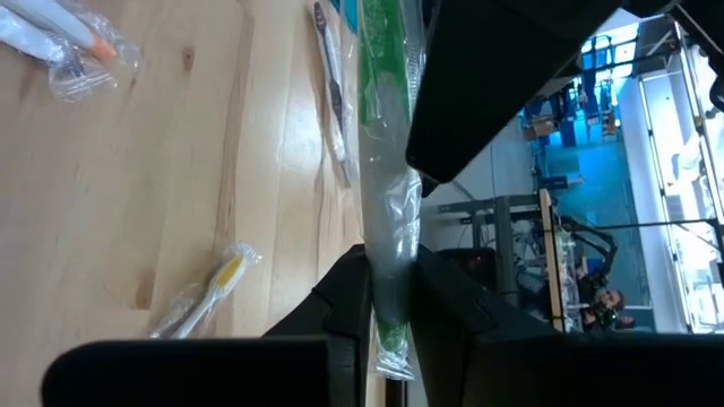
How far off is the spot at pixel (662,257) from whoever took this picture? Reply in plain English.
11.3 ft or so.
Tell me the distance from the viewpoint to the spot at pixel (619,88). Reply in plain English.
Roughly 13.2 ft.
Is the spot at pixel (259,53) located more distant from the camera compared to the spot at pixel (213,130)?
yep
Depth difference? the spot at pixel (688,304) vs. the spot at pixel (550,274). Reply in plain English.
That's about 2.4 ft.
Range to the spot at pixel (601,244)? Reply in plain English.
11.0 ft.
